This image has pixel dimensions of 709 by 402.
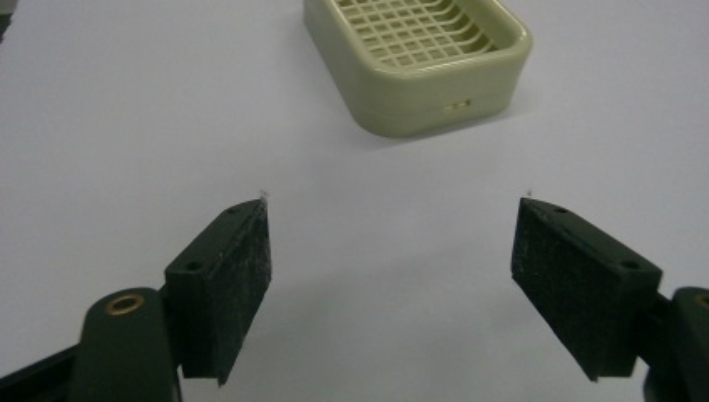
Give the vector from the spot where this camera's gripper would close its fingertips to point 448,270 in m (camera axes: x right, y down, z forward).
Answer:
(0.025, 0.018, 0.020)

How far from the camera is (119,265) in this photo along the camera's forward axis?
12.7 centimetres

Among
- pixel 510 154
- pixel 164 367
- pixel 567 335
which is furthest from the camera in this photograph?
pixel 510 154

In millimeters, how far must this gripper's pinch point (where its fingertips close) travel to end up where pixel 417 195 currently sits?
42

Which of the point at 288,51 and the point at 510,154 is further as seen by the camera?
the point at 288,51

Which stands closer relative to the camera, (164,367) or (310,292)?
(164,367)

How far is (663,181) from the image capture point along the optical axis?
0.536ft

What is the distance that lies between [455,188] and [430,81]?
1.80 inches

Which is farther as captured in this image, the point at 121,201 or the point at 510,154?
the point at 510,154

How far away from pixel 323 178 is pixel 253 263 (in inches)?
2.89

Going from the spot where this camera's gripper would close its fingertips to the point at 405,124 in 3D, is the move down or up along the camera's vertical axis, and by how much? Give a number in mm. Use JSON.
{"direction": "up", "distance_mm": 42}

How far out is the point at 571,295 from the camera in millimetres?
77

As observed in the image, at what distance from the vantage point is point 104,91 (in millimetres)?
176

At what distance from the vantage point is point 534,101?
0.19m

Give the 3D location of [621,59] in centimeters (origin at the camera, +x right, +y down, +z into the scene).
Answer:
(16.0, -8.5, 21.6)

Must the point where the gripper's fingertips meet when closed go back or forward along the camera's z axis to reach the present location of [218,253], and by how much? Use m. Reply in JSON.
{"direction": "back", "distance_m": 0.043}

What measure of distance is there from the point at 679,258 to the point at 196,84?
0.743 ft

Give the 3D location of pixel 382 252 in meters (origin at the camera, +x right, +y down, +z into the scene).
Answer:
(0.010, 0.019, 0.136)

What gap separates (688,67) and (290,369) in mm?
274

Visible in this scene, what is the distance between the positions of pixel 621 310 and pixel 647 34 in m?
0.25

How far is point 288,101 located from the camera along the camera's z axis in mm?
178

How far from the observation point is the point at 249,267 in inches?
3.25

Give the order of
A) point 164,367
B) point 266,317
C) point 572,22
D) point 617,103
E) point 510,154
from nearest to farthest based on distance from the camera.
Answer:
point 164,367
point 266,317
point 510,154
point 617,103
point 572,22

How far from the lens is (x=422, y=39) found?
0.18m

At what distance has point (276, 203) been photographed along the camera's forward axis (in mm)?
145

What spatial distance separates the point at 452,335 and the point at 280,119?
0.390 ft

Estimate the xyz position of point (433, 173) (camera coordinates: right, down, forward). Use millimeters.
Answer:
(34, -12, 158)
